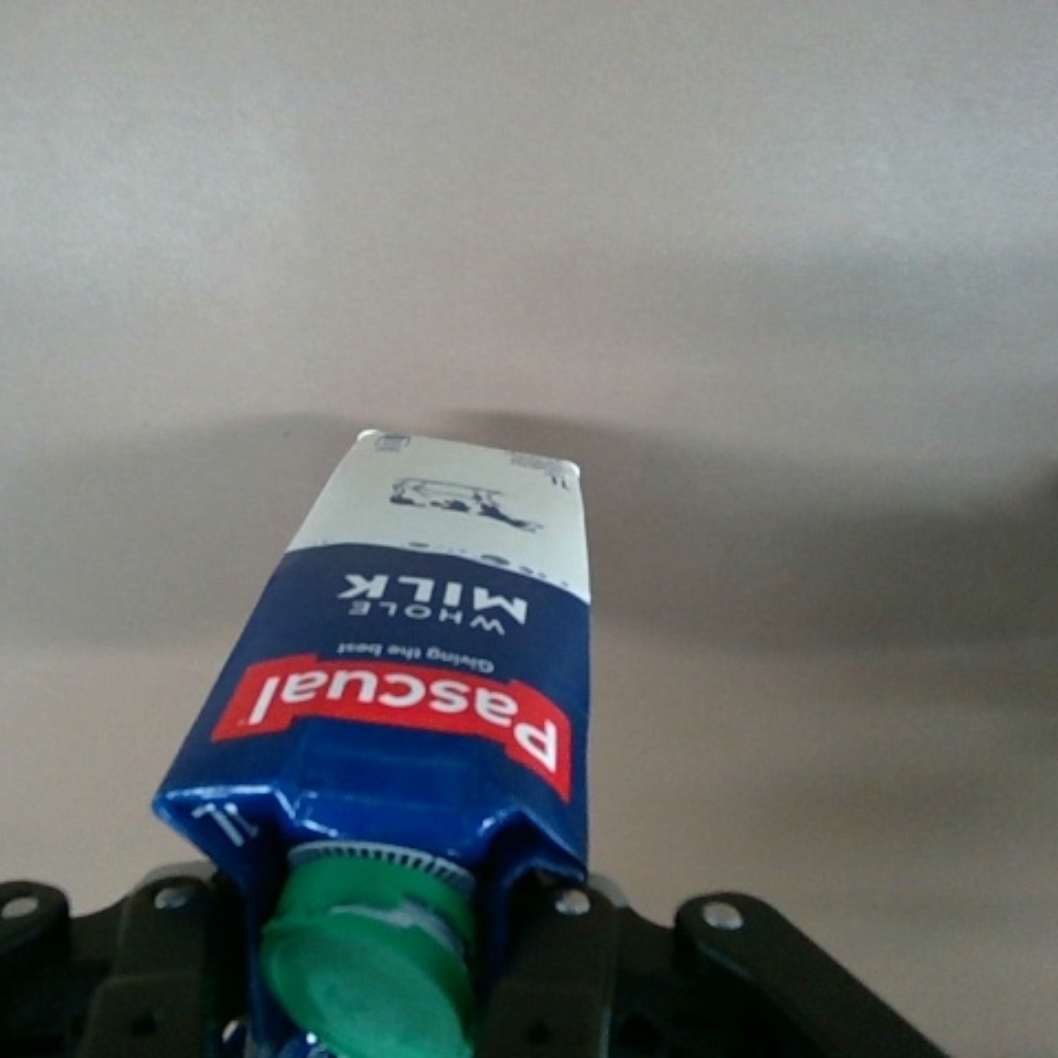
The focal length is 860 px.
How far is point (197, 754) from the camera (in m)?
0.13
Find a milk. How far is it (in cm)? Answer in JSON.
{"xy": [415, 660], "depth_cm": 14.6}
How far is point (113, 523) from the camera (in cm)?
38.0
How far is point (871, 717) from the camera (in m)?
0.40
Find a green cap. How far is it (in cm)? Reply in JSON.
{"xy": [369, 973], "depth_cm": 11.3}
